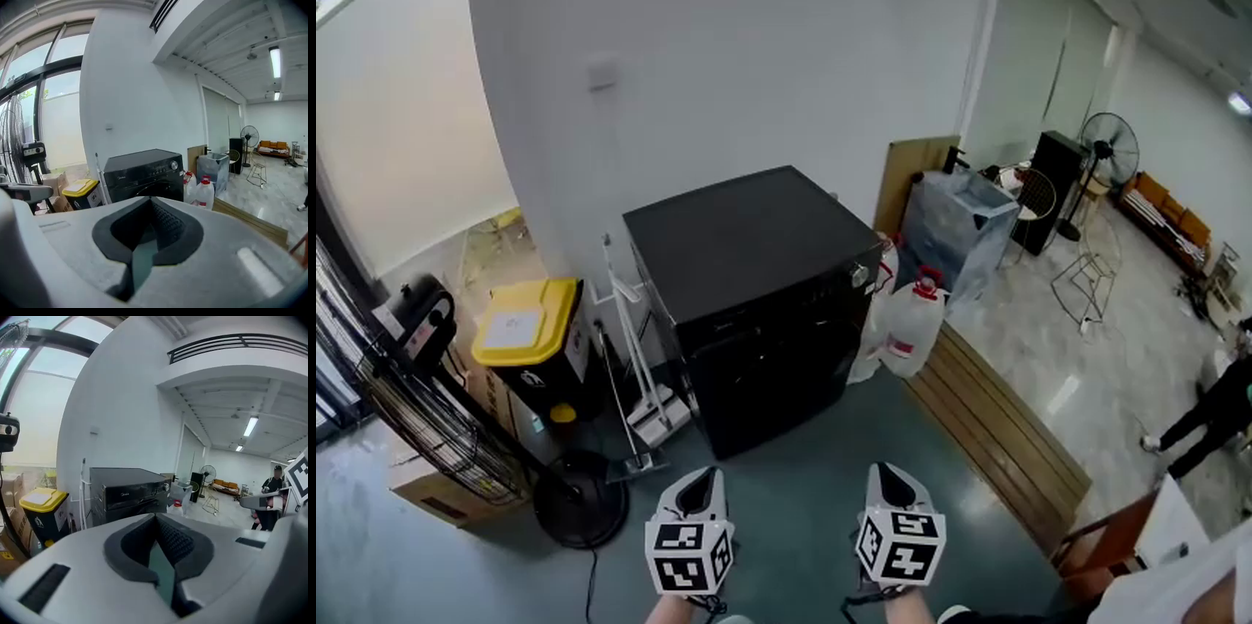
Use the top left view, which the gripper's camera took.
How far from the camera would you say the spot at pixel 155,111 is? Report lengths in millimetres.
1341 millimetres
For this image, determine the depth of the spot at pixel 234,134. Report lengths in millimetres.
2993 millimetres
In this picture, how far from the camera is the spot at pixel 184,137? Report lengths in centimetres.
164.4 centimetres
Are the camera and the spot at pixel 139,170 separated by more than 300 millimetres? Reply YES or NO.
YES
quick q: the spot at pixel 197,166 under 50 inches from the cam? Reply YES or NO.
NO
